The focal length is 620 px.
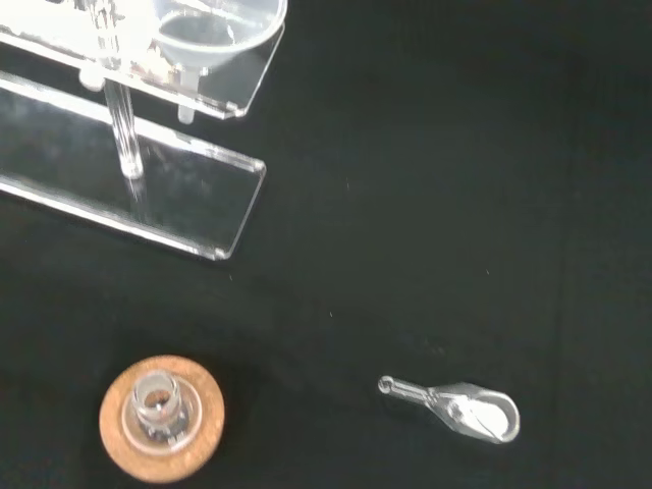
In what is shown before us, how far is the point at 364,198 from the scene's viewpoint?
0.538 metres

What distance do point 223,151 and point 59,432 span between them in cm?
25.2

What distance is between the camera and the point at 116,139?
18.12 inches

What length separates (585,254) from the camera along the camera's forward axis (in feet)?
1.810

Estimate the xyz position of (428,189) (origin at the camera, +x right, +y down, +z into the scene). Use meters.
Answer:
(0.088, -0.050, 0.553)

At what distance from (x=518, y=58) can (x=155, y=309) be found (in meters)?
0.440

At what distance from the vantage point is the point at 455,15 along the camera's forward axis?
2.151 feet

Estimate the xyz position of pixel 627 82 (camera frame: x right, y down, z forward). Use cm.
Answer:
(31.0, -17.1, 65.4)

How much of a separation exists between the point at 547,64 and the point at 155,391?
0.507 metres

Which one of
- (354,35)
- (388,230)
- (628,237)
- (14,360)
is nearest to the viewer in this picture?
(14,360)

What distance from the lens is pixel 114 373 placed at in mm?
439

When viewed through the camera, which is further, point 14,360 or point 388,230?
point 388,230

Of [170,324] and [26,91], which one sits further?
[26,91]

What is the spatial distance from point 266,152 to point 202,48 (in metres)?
0.225

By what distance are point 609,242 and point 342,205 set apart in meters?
0.243

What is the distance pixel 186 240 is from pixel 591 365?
33.9 cm

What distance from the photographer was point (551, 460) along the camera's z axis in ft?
1.531

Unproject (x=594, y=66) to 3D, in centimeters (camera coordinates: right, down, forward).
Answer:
(27.7, -18.7, 65.6)

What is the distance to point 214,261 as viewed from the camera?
0.489 meters

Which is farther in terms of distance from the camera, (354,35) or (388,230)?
(354,35)

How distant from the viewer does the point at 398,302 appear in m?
0.501

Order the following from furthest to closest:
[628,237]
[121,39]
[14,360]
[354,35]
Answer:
[354,35] → [628,237] → [14,360] → [121,39]

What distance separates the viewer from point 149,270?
1.563ft
